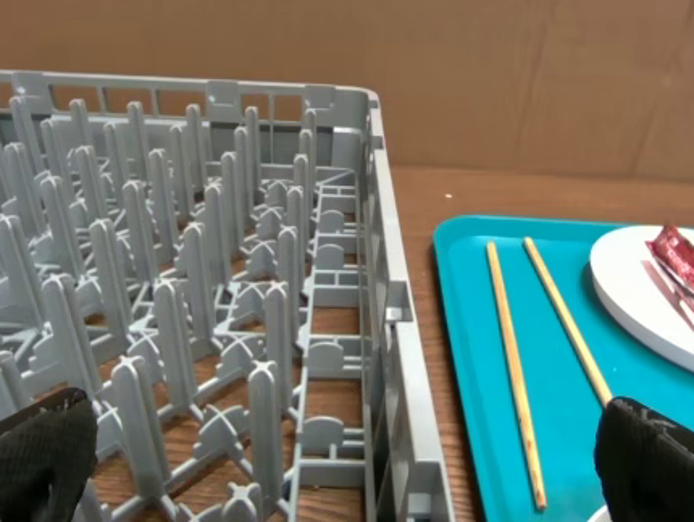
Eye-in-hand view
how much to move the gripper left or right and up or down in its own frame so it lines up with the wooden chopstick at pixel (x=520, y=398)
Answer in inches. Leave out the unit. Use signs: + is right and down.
[+4.0, +5.9]
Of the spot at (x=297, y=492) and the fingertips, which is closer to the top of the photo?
the fingertips
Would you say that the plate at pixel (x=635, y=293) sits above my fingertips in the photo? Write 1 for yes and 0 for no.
1
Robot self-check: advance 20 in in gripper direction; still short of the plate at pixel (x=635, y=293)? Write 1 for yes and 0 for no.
0
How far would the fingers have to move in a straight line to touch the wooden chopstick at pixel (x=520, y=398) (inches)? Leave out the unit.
9.6
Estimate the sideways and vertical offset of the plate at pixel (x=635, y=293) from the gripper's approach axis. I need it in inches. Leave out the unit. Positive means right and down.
[+8.7, +5.8]
